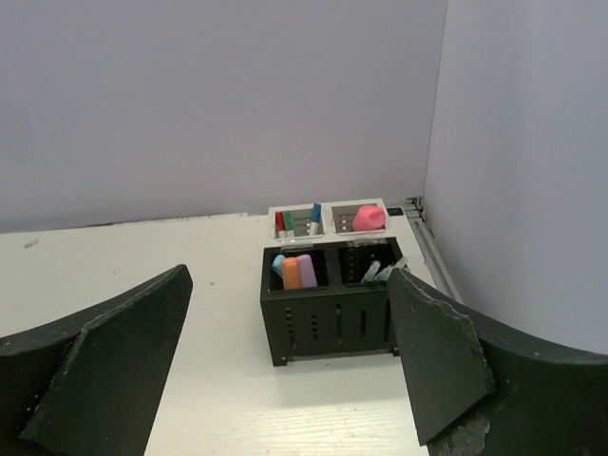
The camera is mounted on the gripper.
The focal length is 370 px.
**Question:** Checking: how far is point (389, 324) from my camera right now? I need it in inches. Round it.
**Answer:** That's 19 in.

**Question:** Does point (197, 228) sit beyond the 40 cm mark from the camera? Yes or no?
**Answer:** yes

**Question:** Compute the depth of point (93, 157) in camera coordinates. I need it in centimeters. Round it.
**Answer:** Maybe 80 cm.

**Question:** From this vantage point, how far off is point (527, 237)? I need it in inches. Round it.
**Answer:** Depth: 18 in.

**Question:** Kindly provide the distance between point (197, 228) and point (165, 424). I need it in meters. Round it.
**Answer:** That's roughly 0.44 m.

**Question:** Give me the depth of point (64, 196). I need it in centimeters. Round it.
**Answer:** Its depth is about 85 cm.

